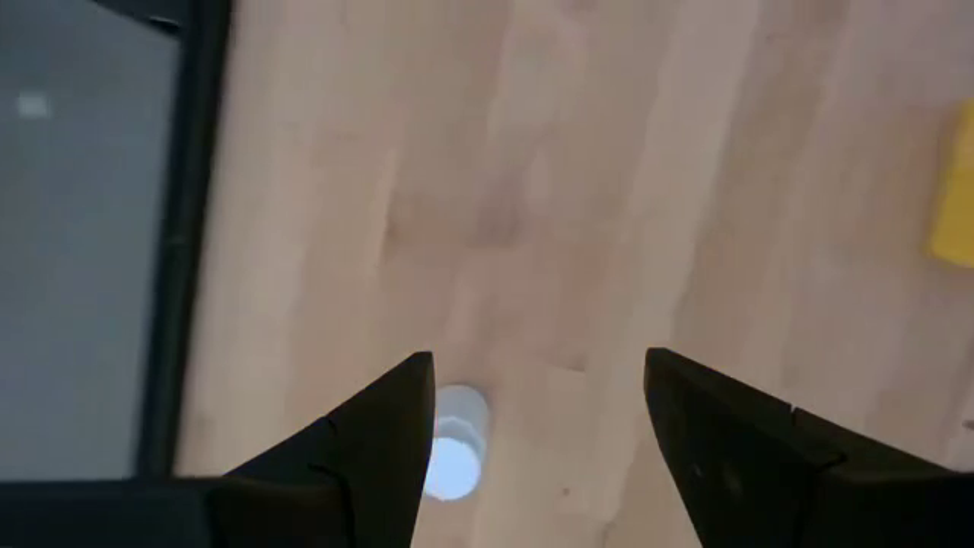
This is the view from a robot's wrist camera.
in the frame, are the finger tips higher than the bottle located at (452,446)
Yes.
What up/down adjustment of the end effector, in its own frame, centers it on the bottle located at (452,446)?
0.108 m down.
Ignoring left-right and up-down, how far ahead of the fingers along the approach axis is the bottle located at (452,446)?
About 0.108 m.
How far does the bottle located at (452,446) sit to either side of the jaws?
0.030 m left.
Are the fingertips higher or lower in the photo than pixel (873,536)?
Higher.
